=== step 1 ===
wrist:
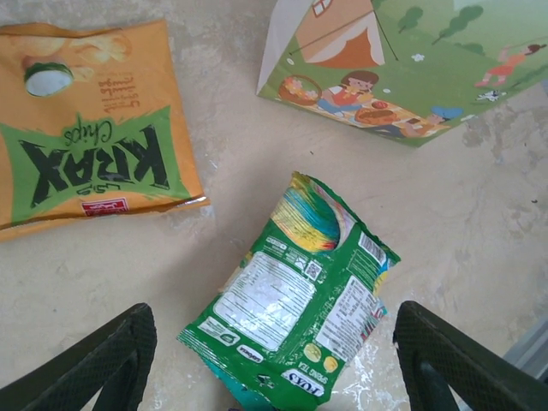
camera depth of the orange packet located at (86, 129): 25.6 centimeters.
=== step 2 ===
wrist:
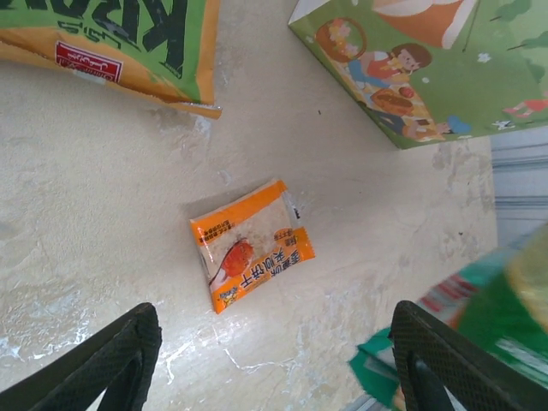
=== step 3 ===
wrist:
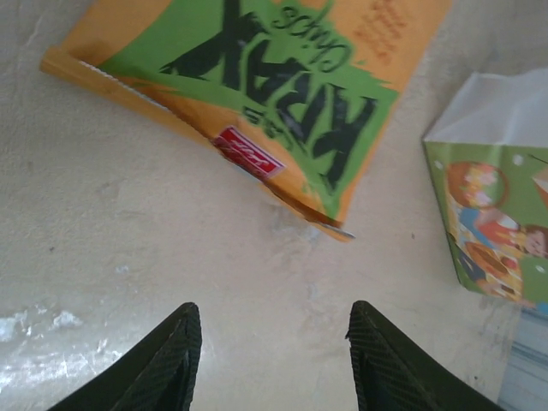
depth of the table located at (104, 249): 14.0 centimeters.
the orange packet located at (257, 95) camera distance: 14.0 centimeters.
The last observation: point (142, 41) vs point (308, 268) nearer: Point (142, 41).
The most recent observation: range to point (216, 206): 16.9 centimeters.
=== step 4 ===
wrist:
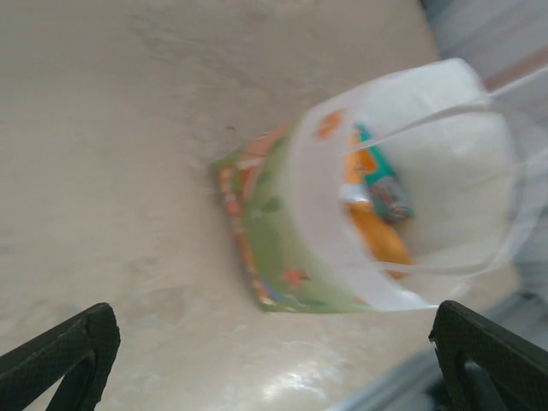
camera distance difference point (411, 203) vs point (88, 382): 30.1 centimeters.
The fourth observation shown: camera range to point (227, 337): 40.0 centimeters.
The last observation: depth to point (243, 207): 34.0 centimeters.
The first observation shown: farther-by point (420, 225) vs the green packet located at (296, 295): 13.8 centimeters.
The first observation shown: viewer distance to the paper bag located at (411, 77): 27.0 centimeters.
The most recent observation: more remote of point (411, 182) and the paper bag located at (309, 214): Point (411, 182).
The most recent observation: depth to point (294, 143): 25.2 centimeters.
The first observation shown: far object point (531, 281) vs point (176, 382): Point (531, 281).
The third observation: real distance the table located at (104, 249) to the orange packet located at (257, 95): 9.2 centimeters.
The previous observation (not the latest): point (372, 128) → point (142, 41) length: 11.7 centimeters.
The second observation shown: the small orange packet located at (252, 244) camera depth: 26.2 centimeters.
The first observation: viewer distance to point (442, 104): 29.9 centimeters.
